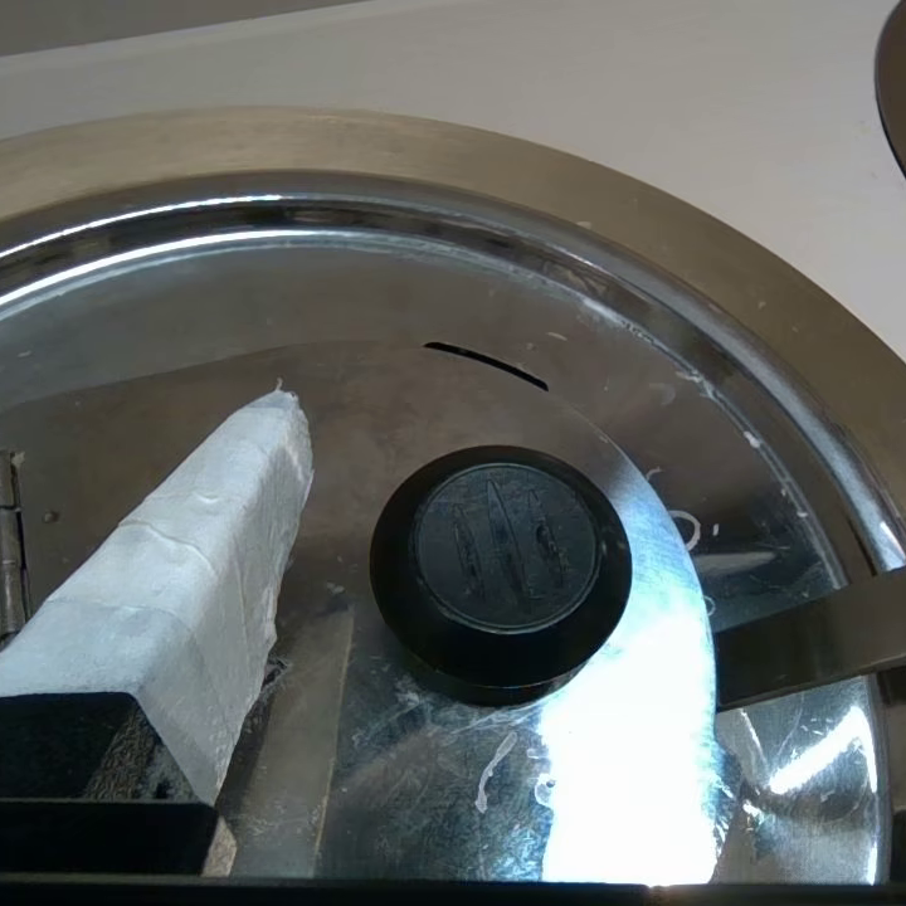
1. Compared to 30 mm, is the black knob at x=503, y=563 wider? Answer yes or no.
yes
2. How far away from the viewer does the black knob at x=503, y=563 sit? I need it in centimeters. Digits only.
13.7
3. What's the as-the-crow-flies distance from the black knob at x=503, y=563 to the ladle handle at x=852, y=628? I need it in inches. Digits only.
2.4
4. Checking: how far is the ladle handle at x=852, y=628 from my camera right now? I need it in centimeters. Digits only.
14.0
